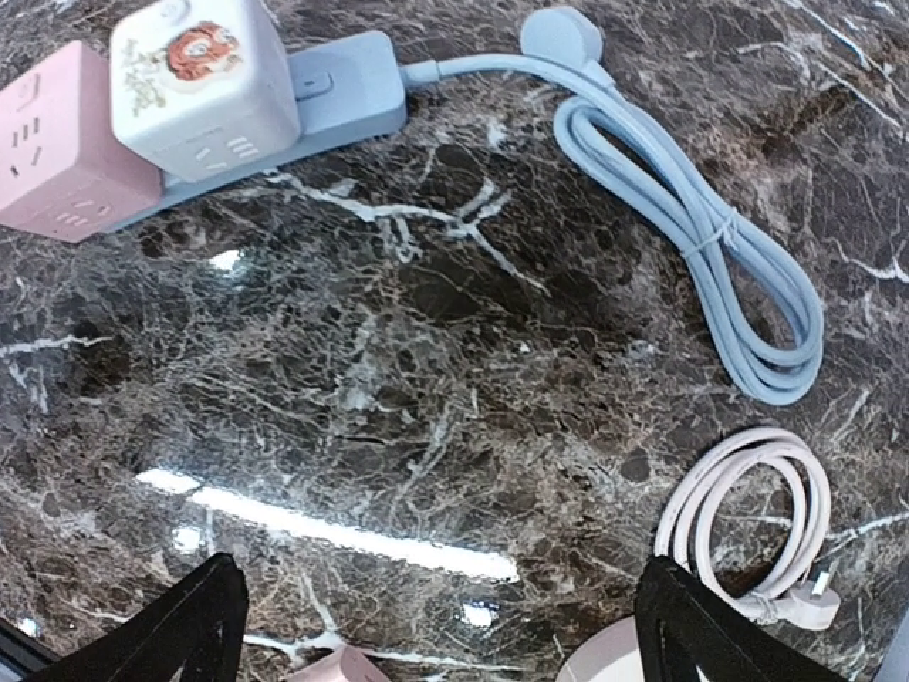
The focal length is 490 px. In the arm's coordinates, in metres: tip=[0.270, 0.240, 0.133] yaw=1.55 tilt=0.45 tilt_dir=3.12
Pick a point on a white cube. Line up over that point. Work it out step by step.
White cube: at (203, 103)
Spot straight below the gripper: (443, 459)
Error right in the image ≈ -0.075 m
Error up in the image ≈ 0.126 m
Image right, in the arm's axes = (cos(yaw), sin(yaw)) = (cos(1.55), sin(1.55)) = (0.021, 1.000)
Image up, in the arm's axes = (-sin(yaw), cos(yaw)) = (-1.000, 0.021)
Move = error right × image right + error up × image up = -0.075 × (0.021, 1.000) + 0.126 × (-1.000, 0.021) = (-0.128, -0.072) m
Goal = tip + move = (0.270, 0.240) + (-0.128, -0.072) = (0.142, 0.168) m
Length of the move = √((-0.128)² + (-0.072)²) = 0.147 m
Lined up to begin with (within 0.02 m)? 0.147 ≥ 0.02, so no
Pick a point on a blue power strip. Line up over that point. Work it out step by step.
Blue power strip: at (348, 85)
Spot straight below the gripper: (443, 459)
Error right in the image ≈ -0.039 m
Error up in the image ≈ 0.160 m
Image right, in the arm's axes = (cos(yaw), sin(yaw)) = (cos(1.55), sin(1.55)) = (0.021, 1.000)
Image up, in the arm's axes = (-sin(yaw), cos(yaw)) = (-1.000, 0.021)
Move = error right × image right + error up × image up = -0.039 × (0.021, 1.000) + 0.160 × (-1.000, 0.021) = (-0.161, -0.036) m
Goal = tip + move = (0.270, 0.240) + (-0.161, -0.036) = (0.109, 0.204) m
Length of the move = √((-0.161)² + (-0.036)²) = 0.165 m
Lined up to begin with (within 0.02 m)? 0.165 ≥ 0.02, so no
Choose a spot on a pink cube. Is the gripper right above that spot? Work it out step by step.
Pink cube: at (71, 181)
Spot straight below the gripper: (443, 459)
Error right in the image ≈ -0.139 m
Error up in the image ≈ 0.113 m
Image right, in the arm's axes = (cos(yaw), sin(yaw)) = (cos(1.55), sin(1.55)) = (0.021, 1.000)
Image up, in the arm's axes = (-sin(yaw), cos(yaw)) = (-1.000, 0.021)
Move = error right × image right + error up × image up = -0.139 × (0.021, 1.000) + 0.113 × (-1.000, 0.021) = (-0.116, -0.137) m
Goal = tip + move = (0.270, 0.240) + (-0.116, -0.137) = (0.154, 0.103) m
Length of the move = √((-0.116)² + (-0.137)²) = 0.180 m
Lined up (within 0.02 m)? 0.180 ≥ 0.02, so no
